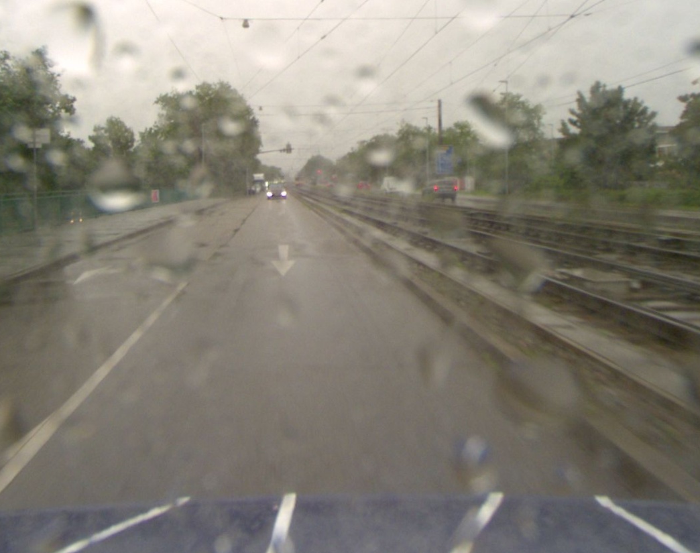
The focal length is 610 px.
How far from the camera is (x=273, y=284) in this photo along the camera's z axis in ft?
32.6

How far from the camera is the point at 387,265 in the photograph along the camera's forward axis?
11119 millimetres

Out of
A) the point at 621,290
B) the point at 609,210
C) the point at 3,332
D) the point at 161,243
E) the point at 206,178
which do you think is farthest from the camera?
the point at 206,178

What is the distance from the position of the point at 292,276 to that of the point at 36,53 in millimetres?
18250

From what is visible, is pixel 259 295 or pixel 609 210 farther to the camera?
pixel 609 210

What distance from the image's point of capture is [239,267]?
1225 centimetres

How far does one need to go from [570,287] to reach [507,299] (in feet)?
3.05

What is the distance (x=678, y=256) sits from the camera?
505 inches

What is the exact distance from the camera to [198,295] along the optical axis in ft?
30.4

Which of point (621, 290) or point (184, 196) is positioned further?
point (184, 196)

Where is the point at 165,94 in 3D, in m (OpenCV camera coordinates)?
(-23.11, -22.45, 71.11)

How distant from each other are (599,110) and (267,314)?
1181 inches

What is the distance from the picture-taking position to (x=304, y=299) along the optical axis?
29.0 feet

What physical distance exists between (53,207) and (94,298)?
14.3m

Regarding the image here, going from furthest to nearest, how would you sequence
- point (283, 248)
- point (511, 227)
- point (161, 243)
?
point (511, 227) > point (161, 243) > point (283, 248)

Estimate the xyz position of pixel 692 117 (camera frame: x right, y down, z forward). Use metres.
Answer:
(22.43, -10.76, 42.07)

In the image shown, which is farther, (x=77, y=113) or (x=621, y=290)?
(x=77, y=113)

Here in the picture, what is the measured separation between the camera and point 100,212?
27.2 m

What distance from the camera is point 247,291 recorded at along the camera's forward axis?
9340 mm

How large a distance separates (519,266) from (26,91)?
17242 millimetres

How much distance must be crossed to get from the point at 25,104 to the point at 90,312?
48.5ft

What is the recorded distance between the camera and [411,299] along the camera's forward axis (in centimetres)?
839

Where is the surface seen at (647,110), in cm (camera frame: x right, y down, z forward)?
(1543, -891, 3305)
